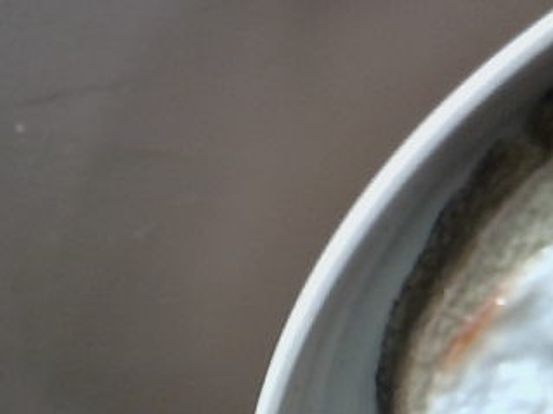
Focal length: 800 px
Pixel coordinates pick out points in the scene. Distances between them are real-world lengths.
the spot at (479, 7) distance from the spot at (371, 234): 4.4 centimetres
the spot at (146, 255) distance to camera: 14.2 centimetres
lens-to-spot at (479, 7) distance: 14.3 centimetres
the spot at (326, 319) depth (from camera): 13.1 centimetres
